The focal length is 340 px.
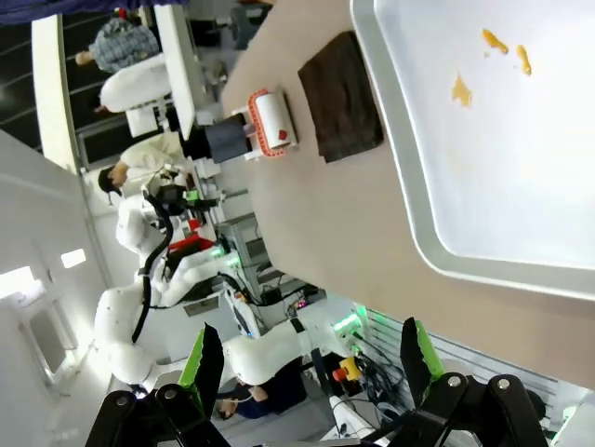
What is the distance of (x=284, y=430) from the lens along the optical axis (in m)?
3.768

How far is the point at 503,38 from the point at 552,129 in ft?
0.290

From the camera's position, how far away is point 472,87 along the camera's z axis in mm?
271

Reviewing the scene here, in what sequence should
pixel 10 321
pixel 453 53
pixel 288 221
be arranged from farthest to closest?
1. pixel 10 321
2. pixel 288 221
3. pixel 453 53

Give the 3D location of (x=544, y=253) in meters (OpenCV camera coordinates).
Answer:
(0.227, 0.021, 0.252)

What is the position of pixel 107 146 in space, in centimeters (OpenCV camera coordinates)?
(-346.3, -153.6, 540.4)

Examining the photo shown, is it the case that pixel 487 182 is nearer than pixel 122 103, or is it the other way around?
pixel 487 182

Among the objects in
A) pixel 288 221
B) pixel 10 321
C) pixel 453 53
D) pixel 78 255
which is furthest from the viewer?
pixel 78 255

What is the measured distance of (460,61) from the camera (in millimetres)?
271

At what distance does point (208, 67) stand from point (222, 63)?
0.181 m

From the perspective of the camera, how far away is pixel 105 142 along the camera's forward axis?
5.382 meters

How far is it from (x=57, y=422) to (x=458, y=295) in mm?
2912

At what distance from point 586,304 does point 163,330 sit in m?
5.672

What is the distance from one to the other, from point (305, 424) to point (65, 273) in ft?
11.652

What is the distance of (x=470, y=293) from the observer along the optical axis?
361 mm

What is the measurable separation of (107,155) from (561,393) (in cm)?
657.0

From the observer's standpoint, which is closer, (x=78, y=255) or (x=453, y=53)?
(x=453, y=53)

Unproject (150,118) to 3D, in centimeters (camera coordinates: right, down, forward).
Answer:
(-240.5, -183.6, 500.2)

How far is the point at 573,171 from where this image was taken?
0.674 ft

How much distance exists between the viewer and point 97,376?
3.168 m

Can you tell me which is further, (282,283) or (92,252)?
(92,252)

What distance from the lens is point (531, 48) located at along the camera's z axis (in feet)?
0.653

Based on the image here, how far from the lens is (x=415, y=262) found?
44.6 centimetres
